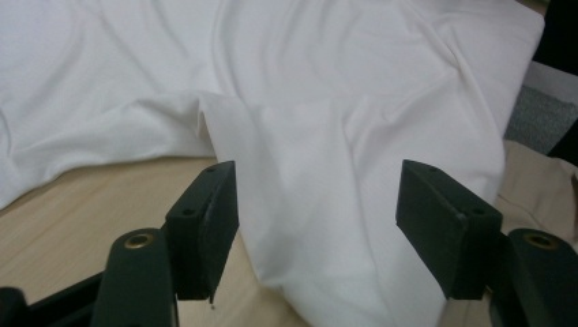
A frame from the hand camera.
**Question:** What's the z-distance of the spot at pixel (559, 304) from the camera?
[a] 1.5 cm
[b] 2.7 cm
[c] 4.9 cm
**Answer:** [c] 4.9 cm

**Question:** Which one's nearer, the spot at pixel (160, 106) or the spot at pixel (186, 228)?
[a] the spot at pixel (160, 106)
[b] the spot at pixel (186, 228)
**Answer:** [b] the spot at pixel (186, 228)

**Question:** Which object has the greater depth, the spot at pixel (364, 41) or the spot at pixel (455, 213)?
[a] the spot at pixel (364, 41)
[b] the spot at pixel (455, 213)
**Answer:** [a] the spot at pixel (364, 41)

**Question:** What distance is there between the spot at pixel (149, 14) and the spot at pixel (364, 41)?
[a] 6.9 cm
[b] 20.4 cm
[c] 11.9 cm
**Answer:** [b] 20.4 cm

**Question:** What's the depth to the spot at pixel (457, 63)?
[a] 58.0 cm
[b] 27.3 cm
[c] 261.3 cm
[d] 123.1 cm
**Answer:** [b] 27.3 cm

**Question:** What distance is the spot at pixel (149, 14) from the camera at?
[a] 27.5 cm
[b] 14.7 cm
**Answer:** [a] 27.5 cm

